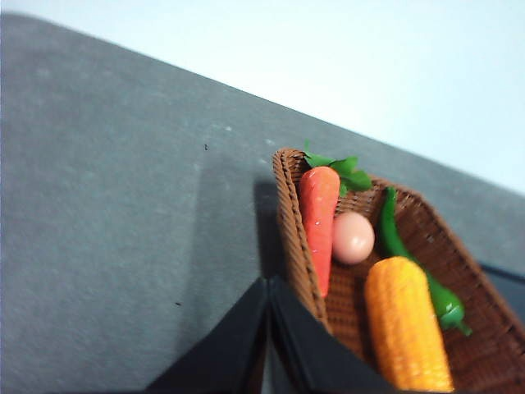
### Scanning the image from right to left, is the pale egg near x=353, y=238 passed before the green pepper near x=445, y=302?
no

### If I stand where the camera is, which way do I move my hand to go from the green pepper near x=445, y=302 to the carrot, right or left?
left

